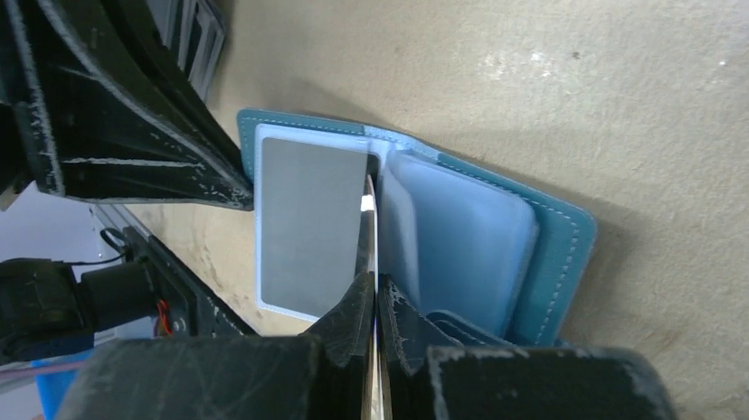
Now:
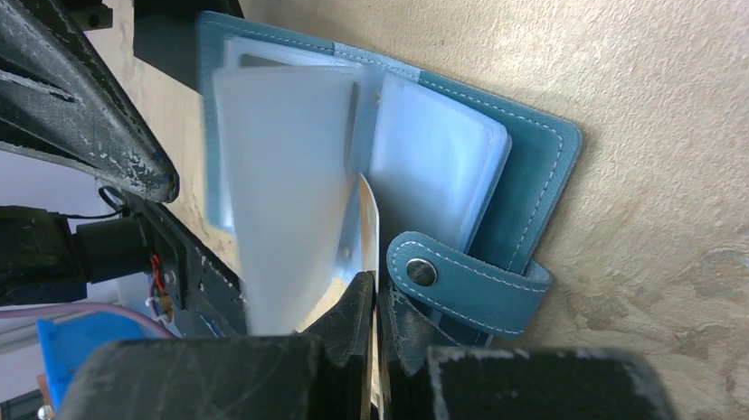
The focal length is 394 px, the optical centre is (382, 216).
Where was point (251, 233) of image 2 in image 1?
hidden
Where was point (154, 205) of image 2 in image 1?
[159, 249]
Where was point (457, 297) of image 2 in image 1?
hidden
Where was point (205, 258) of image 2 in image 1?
[218, 309]
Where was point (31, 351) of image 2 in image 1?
[25, 392]
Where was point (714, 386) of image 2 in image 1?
out of view
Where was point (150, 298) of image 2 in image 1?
[154, 337]
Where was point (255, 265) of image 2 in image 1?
hidden
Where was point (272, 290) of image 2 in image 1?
hidden
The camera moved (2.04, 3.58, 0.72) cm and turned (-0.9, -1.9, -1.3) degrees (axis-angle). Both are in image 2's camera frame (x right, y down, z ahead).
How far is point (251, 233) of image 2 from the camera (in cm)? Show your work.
In image 1: hidden, so can't triangulate
Estimated depth: about 12.3 cm
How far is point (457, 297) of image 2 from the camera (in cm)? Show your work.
In image 1: hidden, so can't triangulate
Estimated depth: about 11.1 cm
